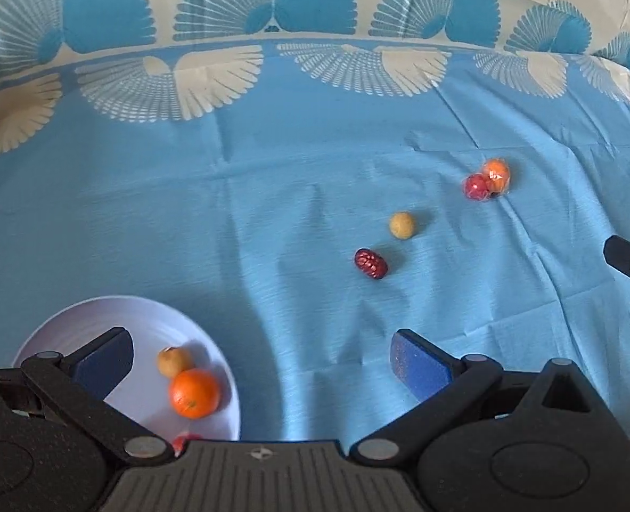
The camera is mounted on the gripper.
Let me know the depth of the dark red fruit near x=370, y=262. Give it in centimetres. Approximately 34.9 cm.
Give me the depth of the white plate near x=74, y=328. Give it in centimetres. That's 28.0 cm.
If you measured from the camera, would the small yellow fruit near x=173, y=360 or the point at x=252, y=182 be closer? The small yellow fruit near x=173, y=360 is closer to the camera.
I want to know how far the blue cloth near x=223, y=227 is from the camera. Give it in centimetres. It's roughly 37.0 cm from the lens.
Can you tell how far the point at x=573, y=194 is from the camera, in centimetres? 44.3 cm from the camera.
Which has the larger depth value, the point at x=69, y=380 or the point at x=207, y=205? That's the point at x=207, y=205.
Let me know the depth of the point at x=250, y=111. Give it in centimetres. I'd estimate 45.2 cm.
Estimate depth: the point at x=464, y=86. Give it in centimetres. 52.6 cm from the camera.
